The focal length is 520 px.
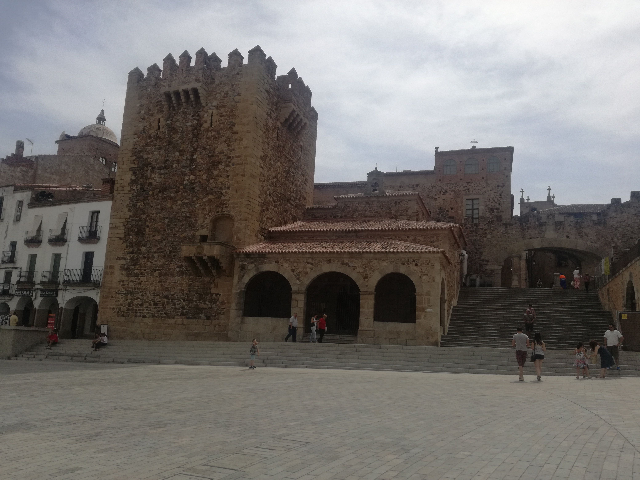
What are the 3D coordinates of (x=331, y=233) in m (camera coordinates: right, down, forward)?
(0.52, -0.30, 23.95)

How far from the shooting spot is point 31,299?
30.2 m

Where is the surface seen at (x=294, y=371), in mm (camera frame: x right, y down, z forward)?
(-706, 3591, 14375)

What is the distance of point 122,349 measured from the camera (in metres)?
20.2

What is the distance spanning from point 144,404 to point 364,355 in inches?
382

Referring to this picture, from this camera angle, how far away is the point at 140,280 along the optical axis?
2388cm

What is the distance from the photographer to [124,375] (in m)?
12.9

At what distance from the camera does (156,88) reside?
25.8 m

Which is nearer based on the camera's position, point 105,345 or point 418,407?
point 418,407

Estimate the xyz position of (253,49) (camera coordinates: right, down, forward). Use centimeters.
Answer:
(-308, -879, 2423)

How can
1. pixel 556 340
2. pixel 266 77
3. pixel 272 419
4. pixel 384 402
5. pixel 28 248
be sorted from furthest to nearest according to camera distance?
pixel 28 248, pixel 266 77, pixel 556 340, pixel 384 402, pixel 272 419

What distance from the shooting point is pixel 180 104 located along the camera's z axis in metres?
25.1

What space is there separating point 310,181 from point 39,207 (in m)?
16.5

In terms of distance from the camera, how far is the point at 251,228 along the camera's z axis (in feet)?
75.5

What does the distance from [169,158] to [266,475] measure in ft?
72.8

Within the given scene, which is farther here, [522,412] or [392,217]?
[392,217]

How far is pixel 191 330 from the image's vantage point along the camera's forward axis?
881 inches

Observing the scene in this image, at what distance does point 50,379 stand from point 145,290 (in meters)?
11.6

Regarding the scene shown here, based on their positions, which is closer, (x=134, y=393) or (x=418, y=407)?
(x=418, y=407)

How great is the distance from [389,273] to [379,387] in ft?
32.4

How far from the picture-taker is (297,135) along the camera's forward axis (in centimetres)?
2759

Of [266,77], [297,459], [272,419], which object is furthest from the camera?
[266,77]

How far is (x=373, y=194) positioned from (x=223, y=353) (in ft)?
42.3
